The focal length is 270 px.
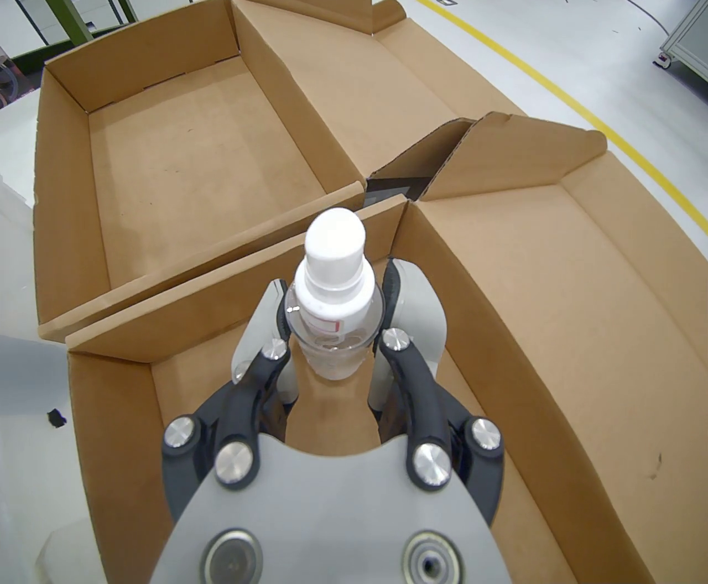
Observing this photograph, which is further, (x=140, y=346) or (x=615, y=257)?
(x=615, y=257)

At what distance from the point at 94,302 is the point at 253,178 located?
0.540ft

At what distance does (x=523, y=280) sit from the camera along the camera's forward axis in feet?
0.505

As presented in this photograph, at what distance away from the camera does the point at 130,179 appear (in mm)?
258

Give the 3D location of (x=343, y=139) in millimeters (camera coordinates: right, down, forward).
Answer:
(-1, -98, 183)

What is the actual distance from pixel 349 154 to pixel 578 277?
183 millimetres

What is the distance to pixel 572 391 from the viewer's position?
0.406 ft

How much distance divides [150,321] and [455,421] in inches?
6.37

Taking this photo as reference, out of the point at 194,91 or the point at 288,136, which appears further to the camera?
the point at 194,91

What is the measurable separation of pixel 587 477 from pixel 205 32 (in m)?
0.508

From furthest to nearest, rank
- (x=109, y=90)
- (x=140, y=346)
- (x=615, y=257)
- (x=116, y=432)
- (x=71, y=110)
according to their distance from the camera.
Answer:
(x=109, y=90) > (x=71, y=110) > (x=615, y=257) > (x=140, y=346) > (x=116, y=432)

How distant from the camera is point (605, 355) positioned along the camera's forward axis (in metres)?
0.145

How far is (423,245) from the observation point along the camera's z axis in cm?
16.9

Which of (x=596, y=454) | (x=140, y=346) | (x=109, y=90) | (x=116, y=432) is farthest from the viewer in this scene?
(x=109, y=90)

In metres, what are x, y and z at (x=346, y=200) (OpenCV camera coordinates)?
(0.000, -0.049, 0.164)

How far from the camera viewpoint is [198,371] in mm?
190

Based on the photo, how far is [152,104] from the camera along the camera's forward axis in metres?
0.298

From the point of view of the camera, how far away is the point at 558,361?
5.15 inches

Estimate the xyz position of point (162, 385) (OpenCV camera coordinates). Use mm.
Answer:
(-133, 77, 187)

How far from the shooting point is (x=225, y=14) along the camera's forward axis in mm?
283

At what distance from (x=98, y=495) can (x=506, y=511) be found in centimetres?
22.8

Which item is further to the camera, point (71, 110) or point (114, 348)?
point (71, 110)

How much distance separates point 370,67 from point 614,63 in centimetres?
233.7
